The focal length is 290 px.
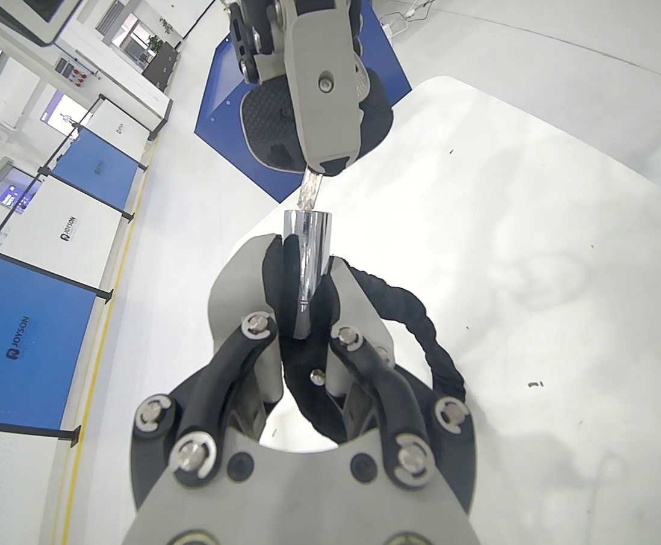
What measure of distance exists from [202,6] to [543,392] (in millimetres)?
7956

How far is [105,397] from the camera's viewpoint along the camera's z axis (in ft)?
6.787

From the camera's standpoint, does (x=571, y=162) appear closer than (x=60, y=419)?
Yes

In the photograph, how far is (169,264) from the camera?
2371 millimetres

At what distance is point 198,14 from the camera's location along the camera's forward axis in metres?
5.322

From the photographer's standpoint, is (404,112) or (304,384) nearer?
(304,384)

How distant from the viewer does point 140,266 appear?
9.145 ft

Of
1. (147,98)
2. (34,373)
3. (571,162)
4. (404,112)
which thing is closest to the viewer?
(571,162)

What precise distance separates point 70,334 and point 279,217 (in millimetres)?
3103

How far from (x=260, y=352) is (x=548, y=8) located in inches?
76.96

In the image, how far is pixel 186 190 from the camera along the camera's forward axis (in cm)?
289.9

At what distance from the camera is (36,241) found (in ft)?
8.459

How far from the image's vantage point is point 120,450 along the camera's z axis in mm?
1674

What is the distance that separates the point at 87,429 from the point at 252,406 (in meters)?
2.980

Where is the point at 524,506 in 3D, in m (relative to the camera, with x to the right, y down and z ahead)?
(0.158, 0.190, 0.234)

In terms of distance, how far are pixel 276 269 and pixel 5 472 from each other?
10.459 ft

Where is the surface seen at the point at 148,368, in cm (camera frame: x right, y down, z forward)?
(-124.4, 66.3, 187.3)

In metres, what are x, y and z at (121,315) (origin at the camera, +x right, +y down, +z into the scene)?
(-1.967, 0.411, 2.540)

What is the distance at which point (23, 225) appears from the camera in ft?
8.270

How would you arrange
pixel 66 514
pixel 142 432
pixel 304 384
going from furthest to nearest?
pixel 66 514
pixel 304 384
pixel 142 432

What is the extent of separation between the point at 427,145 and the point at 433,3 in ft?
6.671

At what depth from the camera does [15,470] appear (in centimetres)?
176.4
